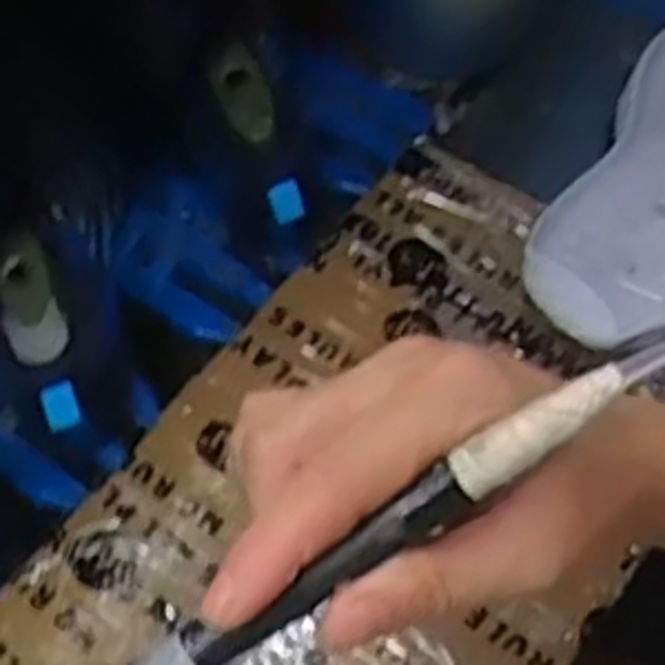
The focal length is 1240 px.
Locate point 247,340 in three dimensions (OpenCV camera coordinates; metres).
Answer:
(-0.047, 0.004, 0.680)

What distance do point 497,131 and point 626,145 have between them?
14.0 cm

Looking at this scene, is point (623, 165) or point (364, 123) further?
point (364, 123)

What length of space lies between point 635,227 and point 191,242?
0.833 ft

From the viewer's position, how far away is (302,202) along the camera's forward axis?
707mm

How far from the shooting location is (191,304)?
739mm

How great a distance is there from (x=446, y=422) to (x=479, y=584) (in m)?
0.043

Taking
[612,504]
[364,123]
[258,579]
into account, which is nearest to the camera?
[258,579]

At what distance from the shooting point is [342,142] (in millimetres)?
810

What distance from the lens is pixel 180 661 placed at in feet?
1.029

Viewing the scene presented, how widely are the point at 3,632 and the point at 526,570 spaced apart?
33.7 centimetres

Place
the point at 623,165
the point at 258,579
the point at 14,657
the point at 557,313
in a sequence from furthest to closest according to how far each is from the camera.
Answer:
the point at 623,165, the point at 557,313, the point at 14,657, the point at 258,579

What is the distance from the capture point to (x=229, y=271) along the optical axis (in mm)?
745

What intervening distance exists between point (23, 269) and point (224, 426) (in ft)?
0.435

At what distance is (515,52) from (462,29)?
0.037 meters

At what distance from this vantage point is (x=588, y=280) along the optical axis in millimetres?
677

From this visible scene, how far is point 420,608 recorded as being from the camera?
316 millimetres

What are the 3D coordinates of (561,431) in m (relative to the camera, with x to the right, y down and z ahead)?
(0.057, 0.025, 0.318)

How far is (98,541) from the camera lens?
23.89 inches

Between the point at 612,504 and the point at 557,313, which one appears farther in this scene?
the point at 557,313

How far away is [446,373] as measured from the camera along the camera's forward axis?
1.083 ft

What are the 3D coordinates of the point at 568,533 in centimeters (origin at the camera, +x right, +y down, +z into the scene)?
(6.2, 5.3, 33.3)

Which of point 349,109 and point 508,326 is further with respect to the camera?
point 349,109
